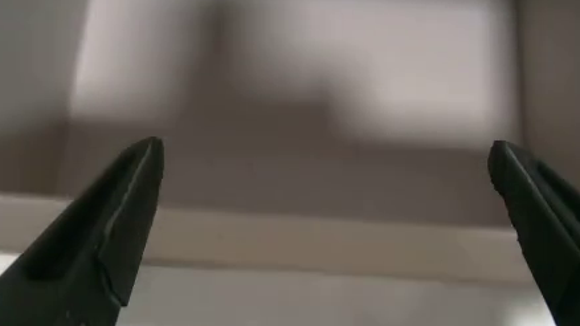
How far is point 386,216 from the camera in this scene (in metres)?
0.299

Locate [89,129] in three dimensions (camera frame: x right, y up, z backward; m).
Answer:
(-0.141, 0.024, -0.305)

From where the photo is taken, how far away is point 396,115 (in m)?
0.306

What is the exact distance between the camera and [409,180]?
30.2cm

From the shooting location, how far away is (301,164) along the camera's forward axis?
0.304m

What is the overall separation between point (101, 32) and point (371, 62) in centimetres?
19.6

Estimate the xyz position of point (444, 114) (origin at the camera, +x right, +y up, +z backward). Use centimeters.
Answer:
(11.0, 3.4, -30.5)

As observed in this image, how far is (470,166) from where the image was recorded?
30.2 centimetres

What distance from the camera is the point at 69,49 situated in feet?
0.975

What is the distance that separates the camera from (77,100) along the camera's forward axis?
1.006 feet

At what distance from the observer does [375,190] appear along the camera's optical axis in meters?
0.302

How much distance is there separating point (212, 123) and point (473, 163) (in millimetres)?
187

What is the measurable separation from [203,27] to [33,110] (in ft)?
0.410

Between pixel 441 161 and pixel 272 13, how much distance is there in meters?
0.162

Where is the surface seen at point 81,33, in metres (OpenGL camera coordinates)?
(-0.149, 0.092, -0.308)

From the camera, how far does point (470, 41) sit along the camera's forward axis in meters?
0.310

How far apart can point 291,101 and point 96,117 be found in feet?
0.456

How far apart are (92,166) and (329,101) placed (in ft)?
0.566
